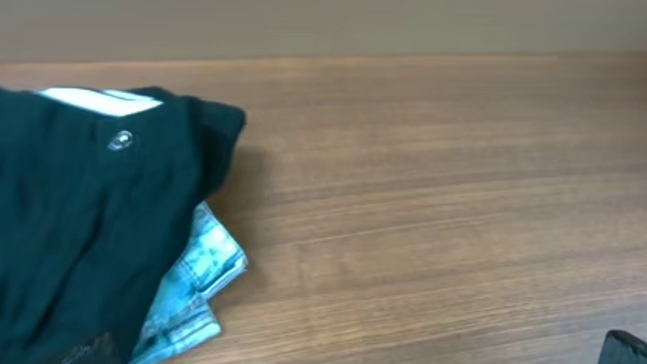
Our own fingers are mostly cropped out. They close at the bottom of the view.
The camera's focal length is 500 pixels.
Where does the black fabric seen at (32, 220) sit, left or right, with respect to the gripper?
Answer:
Left.
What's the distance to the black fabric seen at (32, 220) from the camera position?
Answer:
31.8cm.
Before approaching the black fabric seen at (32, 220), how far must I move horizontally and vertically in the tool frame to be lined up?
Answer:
Left: 21.4cm, then down: 9.0cm.
